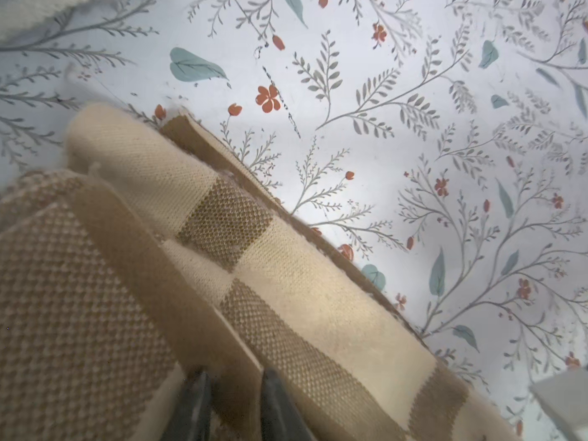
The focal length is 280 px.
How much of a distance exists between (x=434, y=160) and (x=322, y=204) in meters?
0.097

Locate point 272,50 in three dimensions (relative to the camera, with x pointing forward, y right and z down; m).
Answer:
(0.169, -0.014, -0.095)

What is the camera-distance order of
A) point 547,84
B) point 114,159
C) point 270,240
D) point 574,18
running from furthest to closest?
point 574,18
point 547,84
point 270,240
point 114,159

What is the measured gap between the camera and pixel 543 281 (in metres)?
0.251

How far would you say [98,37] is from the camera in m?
0.124

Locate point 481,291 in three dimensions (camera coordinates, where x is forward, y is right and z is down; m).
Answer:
(0.222, 0.126, 0.046)

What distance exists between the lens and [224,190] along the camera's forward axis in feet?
0.421

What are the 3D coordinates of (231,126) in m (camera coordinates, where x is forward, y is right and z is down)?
(0.151, -0.036, -0.048)

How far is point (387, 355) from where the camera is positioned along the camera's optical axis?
163 millimetres

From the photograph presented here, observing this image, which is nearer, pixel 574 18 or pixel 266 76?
pixel 266 76

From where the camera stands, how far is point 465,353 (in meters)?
0.207

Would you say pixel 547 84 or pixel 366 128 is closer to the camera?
pixel 366 128

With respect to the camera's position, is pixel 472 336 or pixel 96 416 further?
pixel 472 336

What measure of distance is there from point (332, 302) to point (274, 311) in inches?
1.30

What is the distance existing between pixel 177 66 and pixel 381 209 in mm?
143

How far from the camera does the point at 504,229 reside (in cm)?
24.0

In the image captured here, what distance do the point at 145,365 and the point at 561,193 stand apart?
1.085 ft

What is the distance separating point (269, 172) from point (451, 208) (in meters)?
0.137

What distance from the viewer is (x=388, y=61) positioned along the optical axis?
0.689 feet

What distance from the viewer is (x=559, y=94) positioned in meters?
0.294

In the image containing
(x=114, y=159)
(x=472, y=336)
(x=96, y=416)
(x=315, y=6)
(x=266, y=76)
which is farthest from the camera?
(x=472, y=336)

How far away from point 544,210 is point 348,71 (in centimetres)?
19.4

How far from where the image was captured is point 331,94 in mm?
184
